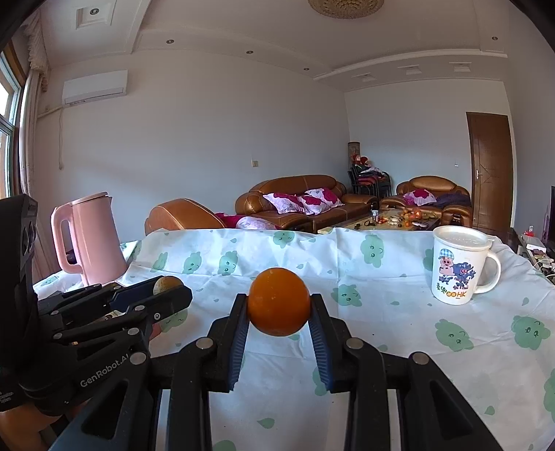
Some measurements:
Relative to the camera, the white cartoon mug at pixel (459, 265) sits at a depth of 22 cm.
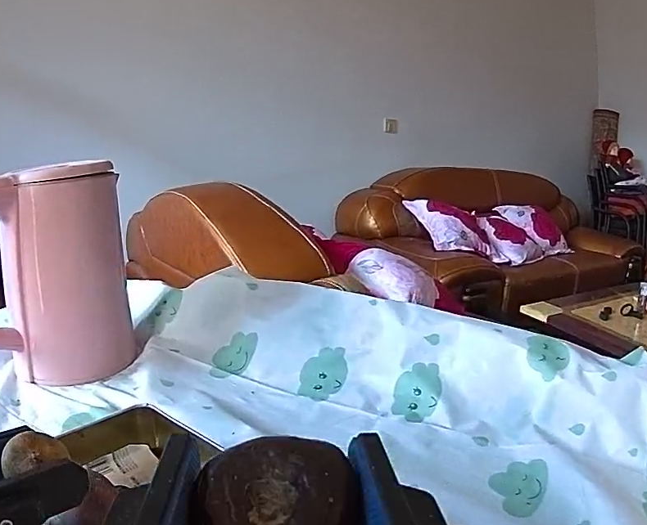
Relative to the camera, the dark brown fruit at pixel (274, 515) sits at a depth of 9 cm.
